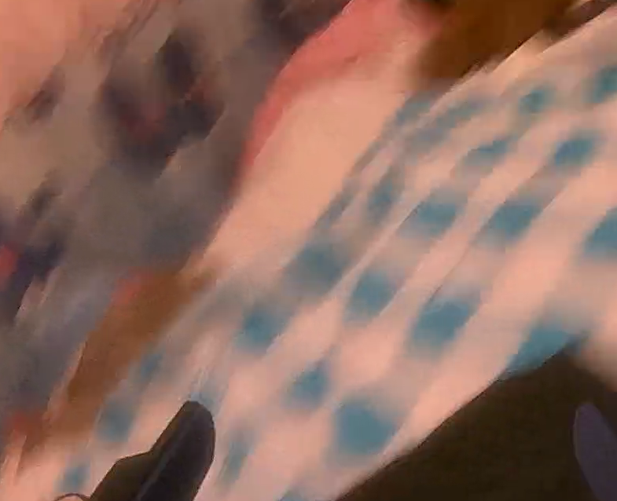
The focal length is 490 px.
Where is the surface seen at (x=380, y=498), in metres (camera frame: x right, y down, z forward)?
(0.038, 0.144, 0.255)

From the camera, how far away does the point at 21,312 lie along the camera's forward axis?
31.33 inches

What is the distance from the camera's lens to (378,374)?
359 millimetres

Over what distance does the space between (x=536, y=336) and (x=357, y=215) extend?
31.7 centimetres

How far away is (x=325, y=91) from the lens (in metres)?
0.914

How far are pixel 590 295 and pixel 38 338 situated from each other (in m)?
0.887

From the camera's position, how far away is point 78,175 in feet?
2.775

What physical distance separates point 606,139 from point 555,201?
0.268ft

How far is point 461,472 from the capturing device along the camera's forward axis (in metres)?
0.234

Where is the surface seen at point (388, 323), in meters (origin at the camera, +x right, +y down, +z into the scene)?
(0.067, 0.061, 0.400)

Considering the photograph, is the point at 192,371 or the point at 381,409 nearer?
the point at 381,409

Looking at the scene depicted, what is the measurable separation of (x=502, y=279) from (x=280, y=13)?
2.914ft

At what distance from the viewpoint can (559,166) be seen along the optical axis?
392 mm

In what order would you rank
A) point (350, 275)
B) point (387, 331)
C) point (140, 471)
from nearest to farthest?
point (140, 471)
point (387, 331)
point (350, 275)

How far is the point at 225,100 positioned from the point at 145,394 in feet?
2.119

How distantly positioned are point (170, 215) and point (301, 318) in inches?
20.86

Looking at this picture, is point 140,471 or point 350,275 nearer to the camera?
point 140,471

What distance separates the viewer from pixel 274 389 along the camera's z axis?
0.428m

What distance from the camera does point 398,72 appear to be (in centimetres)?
85.0

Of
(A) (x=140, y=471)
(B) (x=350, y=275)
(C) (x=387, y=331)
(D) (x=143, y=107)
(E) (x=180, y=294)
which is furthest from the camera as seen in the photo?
(D) (x=143, y=107)

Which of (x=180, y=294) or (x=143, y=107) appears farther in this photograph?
(x=143, y=107)

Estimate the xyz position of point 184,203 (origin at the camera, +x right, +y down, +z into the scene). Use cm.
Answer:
(-24.2, -9.1, 91.6)

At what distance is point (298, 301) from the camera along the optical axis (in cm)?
51.7
